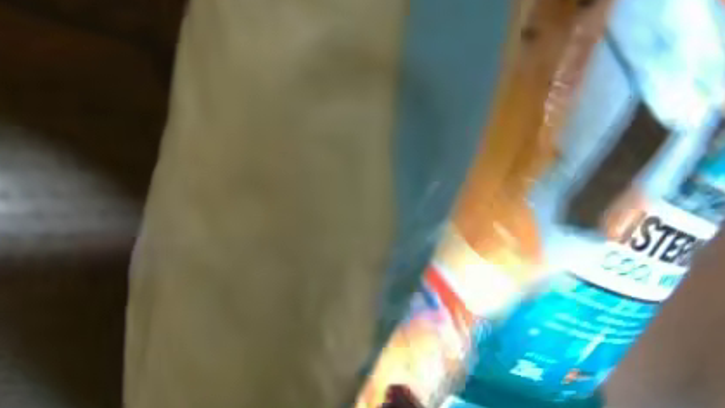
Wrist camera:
Q1. In this picture, how far from the camera is the spot at column 327, row 38? Reply in plain English.
A1. Its depth is about 0.079 meters.

Q2. is the spot at column 718, row 168 behind the spot at column 94, row 4 depth-wise
A2. yep

Q3. How far from the camera would you say the spot at column 35, row 101 is? Reply in plain English.
A3. That's 0.089 meters.

Q4. Distance of the spot at column 718, row 168 relative to the spot at column 35, row 101? Reply in plain English.
A4. roughly 0.139 meters

Q5. how far the spot at column 473, row 251 from the spot at column 47, row 312
Reply in plain English.
A5. Looks like 0.093 meters.

Q6. Order the spot at column 473, row 251 and the spot at column 47, row 312 by distance to the camera: which is closest? Reply in plain English.
A6. Looks like the spot at column 47, row 312.

